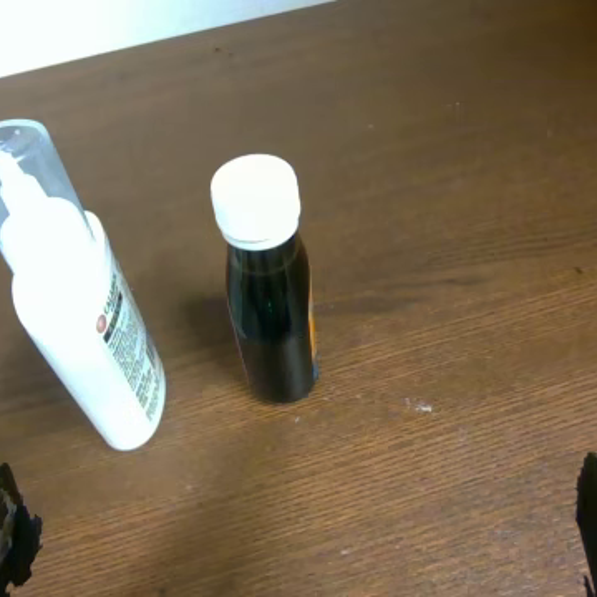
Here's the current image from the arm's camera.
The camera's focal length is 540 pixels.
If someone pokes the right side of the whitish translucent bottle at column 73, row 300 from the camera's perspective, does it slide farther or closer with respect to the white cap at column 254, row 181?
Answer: Farther
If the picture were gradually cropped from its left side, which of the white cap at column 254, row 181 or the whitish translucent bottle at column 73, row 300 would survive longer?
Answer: The white cap
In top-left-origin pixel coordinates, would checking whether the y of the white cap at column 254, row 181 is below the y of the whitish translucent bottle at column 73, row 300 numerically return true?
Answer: Yes
